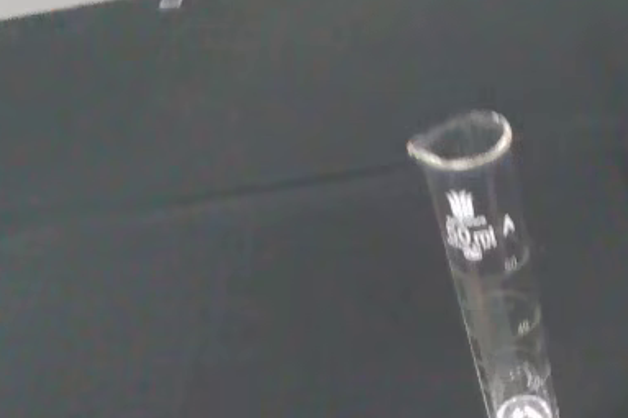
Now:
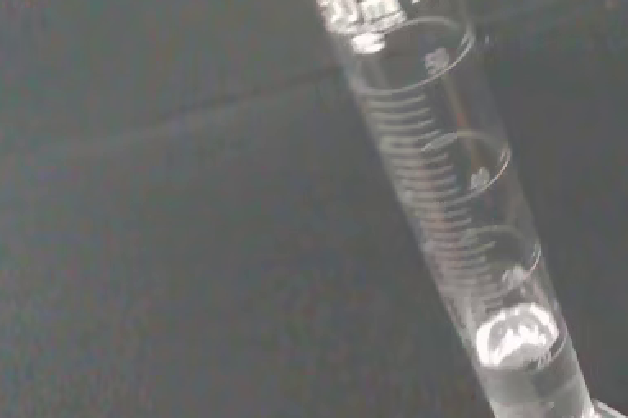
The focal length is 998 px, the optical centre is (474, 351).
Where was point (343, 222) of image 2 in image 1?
[356, 297]
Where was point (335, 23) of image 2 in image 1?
[456, 243]
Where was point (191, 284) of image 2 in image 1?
[230, 339]
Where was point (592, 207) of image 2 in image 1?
[556, 304]
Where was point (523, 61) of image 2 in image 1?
hidden
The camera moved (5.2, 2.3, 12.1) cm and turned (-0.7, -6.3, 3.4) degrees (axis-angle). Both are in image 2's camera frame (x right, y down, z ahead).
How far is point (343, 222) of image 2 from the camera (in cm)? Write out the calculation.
In image 1: (356, 297)
Lens distortion: small
With the camera's turn undone = (356, 297) rotated by (0.7, 6.3, -3.4) degrees = (463, 289)
Shift in x = 463 - 343 = 120 px
Pixels from centre = 463 - 474 = -11 px
Depth = (focal length · move right - pixels from centre · move ahead) / shift = (998 · 5.2 - (-11) · 12.1) / 120 = (5189.6 - (-133.1)) / 120 = 5322.7 / 120 = 44.4 cm
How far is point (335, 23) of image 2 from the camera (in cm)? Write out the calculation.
In image 1: (456, 243)
Lens distortion: small
With the camera's turn undone = (456, 243) rotated by (0.7, 6.3, -3.4) degrees = (559, 228)
Shift in x = 559 - 335 = 224 px
Pixels from centre = 559 - 474 = 85 px
Depth = (focal length · move right - pixels from centre · move ahead) / shift = (998 · 5.2 - 85 · 12.1) / 224 = (5189.6 - 1028.5) / 224 = 4161.1 / 224 = 18.6 cm
